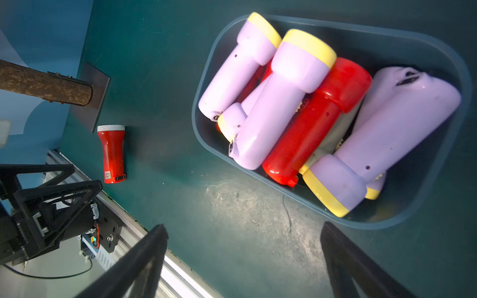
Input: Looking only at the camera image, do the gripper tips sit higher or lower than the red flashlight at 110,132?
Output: The gripper tips are lower in the camera image.
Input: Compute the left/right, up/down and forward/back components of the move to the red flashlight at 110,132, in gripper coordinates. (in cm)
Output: Move 26.8 cm left, 4.6 cm down and 25.2 cm forward.
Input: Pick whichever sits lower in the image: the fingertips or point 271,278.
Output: In the image, point 271,278 appears lower than the fingertips.
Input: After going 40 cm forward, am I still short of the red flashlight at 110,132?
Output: No
